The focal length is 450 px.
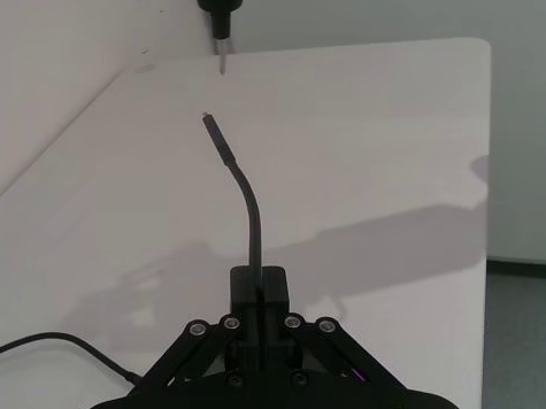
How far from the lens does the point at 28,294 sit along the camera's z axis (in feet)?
1.21

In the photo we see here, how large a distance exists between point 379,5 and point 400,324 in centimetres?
72.3

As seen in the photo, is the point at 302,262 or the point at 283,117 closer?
the point at 302,262

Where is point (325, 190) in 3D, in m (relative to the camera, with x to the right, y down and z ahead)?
(0.048, -0.013, 0.424)

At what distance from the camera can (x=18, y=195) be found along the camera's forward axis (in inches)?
19.51

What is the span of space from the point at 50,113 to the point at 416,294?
0.54 m

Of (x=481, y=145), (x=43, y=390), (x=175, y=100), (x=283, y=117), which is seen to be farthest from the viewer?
(x=175, y=100)

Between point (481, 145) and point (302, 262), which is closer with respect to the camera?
point (302, 262)

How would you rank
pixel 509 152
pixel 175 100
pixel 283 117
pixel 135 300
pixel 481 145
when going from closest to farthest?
1. pixel 135 300
2. pixel 481 145
3. pixel 283 117
4. pixel 175 100
5. pixel 509 152

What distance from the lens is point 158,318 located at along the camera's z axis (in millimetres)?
330

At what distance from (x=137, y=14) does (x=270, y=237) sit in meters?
0.62

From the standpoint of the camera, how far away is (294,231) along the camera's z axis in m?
0.39

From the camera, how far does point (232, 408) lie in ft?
0.33

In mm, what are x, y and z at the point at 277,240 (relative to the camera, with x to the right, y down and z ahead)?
(3, 31, 379)

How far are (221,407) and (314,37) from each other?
909mm

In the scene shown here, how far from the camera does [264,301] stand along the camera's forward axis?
155 millimetres

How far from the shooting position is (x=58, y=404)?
0.935 ft

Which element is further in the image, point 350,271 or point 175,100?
point 175,100

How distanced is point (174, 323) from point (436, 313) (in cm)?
18.4

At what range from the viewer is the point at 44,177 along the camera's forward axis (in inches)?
20.54

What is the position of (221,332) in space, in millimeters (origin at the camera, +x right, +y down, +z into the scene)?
(-17, 41, 142)

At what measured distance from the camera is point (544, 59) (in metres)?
0.87

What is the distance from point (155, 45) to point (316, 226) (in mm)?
653
